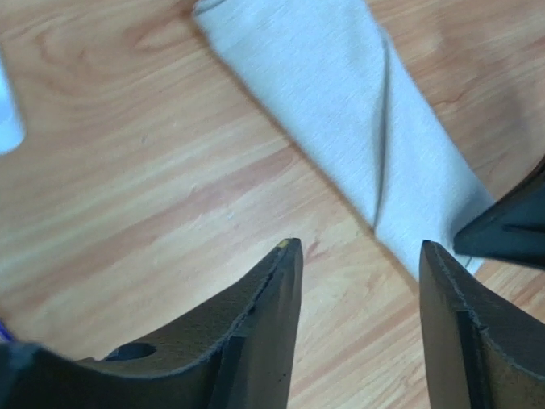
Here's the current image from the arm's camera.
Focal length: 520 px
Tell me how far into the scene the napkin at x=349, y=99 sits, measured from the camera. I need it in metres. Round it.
0.32m
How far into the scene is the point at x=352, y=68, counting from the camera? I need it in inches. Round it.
13in
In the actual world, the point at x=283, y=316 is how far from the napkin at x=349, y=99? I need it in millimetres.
234mm
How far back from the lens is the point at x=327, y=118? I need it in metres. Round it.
0.32m
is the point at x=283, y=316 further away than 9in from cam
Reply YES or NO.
NO
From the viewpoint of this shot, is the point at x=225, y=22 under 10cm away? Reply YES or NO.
NO
